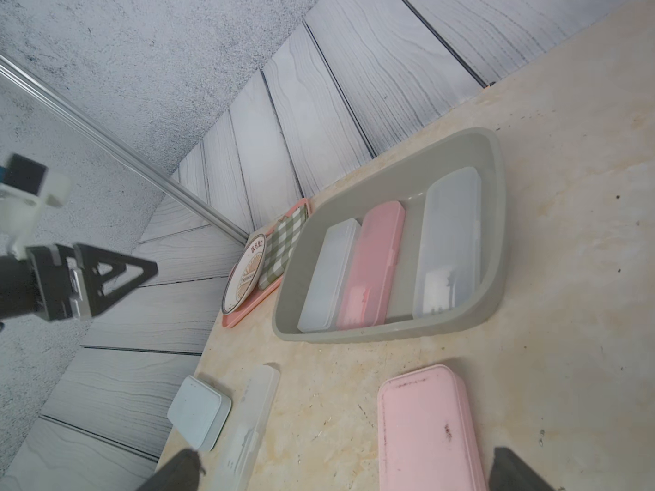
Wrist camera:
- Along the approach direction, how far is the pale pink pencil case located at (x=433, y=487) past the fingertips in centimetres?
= 9.2
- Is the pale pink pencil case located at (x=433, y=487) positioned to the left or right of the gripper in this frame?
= right
